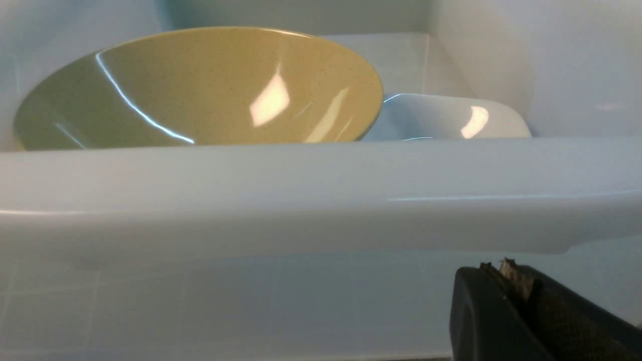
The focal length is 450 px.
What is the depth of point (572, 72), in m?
0.30
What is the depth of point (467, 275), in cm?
11.0
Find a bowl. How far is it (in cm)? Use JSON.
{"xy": [200, 90], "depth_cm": 37.0}
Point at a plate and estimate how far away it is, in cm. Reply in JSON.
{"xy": [451, 118], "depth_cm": 37.5}
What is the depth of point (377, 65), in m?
0.52
